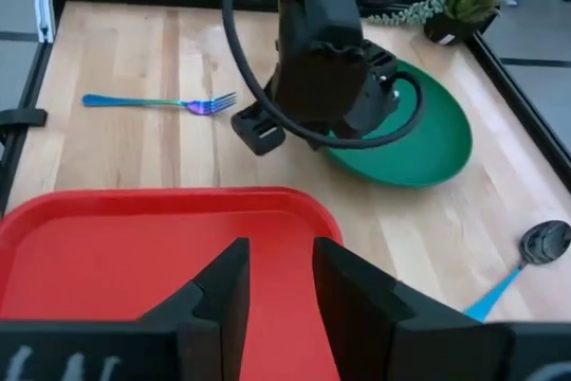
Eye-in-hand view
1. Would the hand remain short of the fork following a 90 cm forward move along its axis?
No
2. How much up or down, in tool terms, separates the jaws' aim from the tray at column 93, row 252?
Moving 12.2 cm down aligns it.
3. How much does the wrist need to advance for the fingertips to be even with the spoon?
25.3 cm or so.
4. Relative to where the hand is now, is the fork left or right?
The answer is left.
